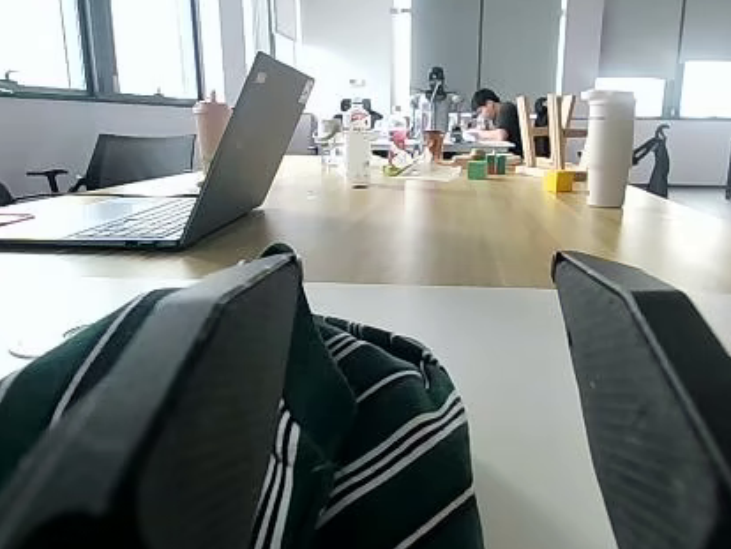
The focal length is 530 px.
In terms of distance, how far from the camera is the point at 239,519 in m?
0.079

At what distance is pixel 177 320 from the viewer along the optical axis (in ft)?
0.234

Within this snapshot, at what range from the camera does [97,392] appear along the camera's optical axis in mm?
64

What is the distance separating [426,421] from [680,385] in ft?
0.336

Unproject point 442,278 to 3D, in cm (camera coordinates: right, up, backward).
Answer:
(7.2, -0.3, -49.7)

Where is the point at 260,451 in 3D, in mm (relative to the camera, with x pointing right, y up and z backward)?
(-16, -28, -87)

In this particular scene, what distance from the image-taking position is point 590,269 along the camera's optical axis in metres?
0.083

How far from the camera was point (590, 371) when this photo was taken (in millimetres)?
84

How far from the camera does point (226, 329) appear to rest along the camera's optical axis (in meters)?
0.072

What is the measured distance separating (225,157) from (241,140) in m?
0.046

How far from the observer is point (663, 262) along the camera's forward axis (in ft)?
1.809

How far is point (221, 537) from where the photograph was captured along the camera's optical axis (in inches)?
2.93

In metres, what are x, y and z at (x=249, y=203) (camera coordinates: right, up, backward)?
(-0.175, 0.109, -0.834)

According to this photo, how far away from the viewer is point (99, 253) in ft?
1.975
